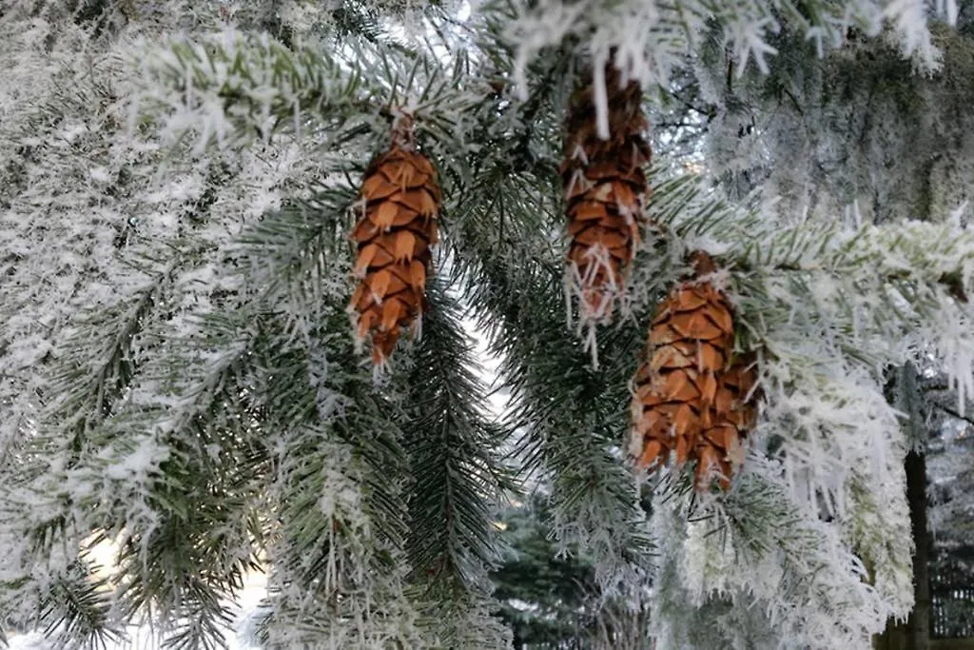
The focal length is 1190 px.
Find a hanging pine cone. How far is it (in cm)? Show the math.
Pixel: (603, 191)
Endpoints: (595, 322), (611, 63)
Size in the image = sqrt((611 - 595)^2 + (322 - 63)^2) = 259 px
Physical size ≈ 7.2 cm
Depth = focal length * physical size / size in the image = 1190 * 7.2 / 259 = 33.1 cm
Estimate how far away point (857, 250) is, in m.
0.349
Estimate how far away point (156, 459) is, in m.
0.376
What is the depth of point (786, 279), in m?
0.354
